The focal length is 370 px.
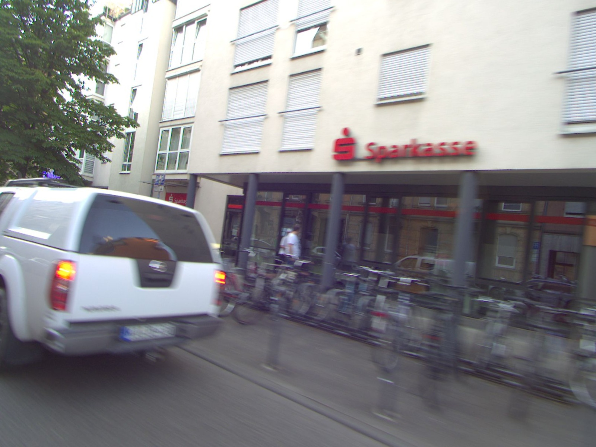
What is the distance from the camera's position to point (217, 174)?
12738 mm

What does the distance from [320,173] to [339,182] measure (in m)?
0.66

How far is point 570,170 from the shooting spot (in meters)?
7.14

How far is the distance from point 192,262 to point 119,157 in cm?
2153

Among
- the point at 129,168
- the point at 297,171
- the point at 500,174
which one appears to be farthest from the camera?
the point at 129,168

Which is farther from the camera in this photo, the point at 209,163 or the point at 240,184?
the point at 240,184

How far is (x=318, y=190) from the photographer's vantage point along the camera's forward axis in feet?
40.2

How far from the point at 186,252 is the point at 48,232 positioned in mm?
1199

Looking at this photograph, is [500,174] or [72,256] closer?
[72,256]

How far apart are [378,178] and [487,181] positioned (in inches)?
101

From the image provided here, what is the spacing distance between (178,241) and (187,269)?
647mm

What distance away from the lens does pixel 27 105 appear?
14.4 metres

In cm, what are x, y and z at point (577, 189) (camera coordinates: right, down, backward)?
(605, -71, -839)

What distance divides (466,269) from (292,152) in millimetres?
5555

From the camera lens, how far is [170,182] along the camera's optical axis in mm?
19806

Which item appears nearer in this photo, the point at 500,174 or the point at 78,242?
the point at 78,242

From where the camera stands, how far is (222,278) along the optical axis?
3.90 meters

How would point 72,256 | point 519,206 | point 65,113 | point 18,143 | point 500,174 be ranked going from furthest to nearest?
point 65,113 > point 18,143 > point 519,206 > point 500,174 > point 72,256

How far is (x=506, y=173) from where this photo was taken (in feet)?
25.6

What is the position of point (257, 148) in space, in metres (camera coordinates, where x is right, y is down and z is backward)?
(-1.31, -2.32, -11.82)

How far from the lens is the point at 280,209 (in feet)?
47.9

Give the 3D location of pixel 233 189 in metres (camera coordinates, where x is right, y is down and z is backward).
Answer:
(-3.05, -1.56, -17.18)

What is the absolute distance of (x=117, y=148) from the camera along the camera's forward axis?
22486 millimetres
